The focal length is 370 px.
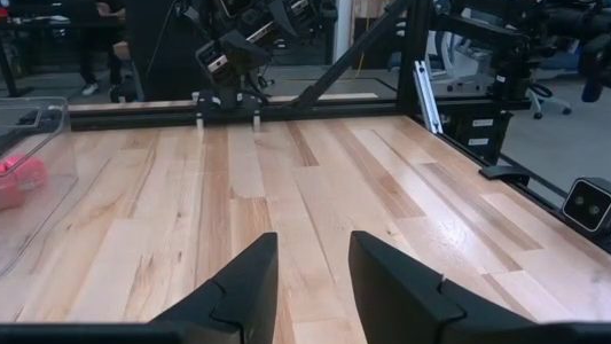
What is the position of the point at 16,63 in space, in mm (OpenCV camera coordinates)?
(-3203, -1204, 3933)

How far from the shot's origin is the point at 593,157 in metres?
2.774

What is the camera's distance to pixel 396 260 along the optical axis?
84 millimetres

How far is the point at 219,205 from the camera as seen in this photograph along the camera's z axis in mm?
446

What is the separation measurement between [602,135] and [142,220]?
3849 millimetres

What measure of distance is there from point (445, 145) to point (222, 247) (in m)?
0.432

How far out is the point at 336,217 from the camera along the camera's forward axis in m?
0.428

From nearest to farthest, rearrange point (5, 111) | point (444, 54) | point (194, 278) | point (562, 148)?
point (194, 278) → point (5, 111) → point (562, 148) → point (444, 54)

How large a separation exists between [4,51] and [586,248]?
200.32 inches

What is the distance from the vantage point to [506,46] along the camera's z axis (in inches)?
30.82

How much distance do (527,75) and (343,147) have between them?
0.469 metres

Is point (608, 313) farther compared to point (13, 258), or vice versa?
point (13, 258)

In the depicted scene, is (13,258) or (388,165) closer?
(13,258)

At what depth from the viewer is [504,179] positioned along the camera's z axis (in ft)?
1.714

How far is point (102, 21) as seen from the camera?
11.480ft

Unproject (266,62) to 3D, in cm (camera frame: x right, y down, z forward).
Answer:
(-5.3, -14.6, 49.7)

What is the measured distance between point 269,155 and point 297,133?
0.361 ft

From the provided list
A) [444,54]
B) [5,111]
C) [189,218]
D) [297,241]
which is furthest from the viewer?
[444,54]

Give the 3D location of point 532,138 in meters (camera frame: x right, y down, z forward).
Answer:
(1.857, -0.275, 3.142)

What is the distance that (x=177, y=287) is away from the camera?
31.9cm

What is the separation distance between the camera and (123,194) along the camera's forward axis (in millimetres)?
464

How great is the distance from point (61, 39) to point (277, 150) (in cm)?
443.0
